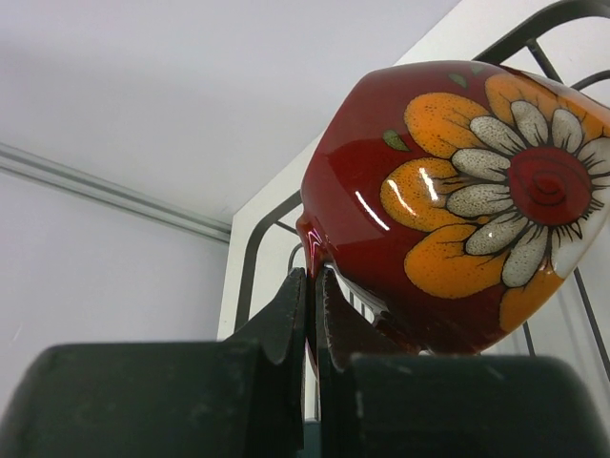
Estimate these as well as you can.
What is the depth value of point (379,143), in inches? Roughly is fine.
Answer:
4
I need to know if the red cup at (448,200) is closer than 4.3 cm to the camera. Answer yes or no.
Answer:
no
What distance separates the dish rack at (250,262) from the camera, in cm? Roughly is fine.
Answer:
29
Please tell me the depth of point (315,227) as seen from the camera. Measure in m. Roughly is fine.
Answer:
0.13
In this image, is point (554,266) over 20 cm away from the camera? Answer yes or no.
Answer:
no
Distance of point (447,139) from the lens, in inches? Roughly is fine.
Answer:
4
